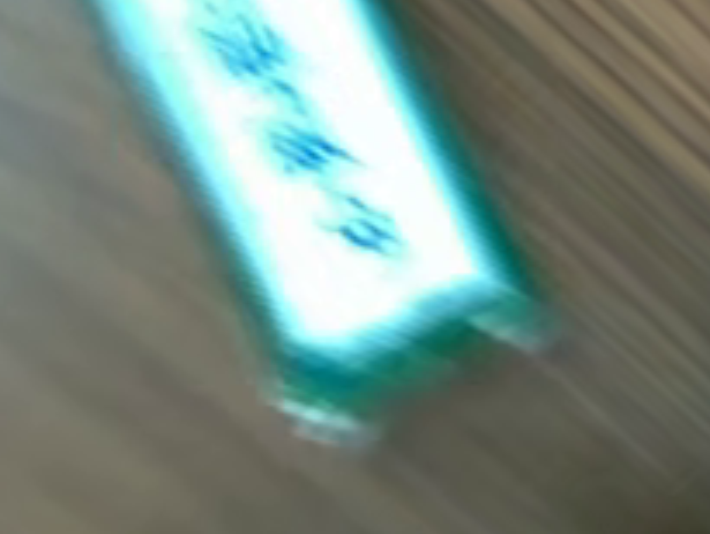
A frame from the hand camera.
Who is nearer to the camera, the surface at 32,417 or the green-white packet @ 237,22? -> green-white packet @ 237,22
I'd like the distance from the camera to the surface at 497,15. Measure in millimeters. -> 149
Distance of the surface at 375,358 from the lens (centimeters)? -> 13.0
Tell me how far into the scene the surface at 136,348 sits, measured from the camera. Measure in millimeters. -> 160
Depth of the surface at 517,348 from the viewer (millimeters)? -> 158
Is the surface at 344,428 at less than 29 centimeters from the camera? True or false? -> True.
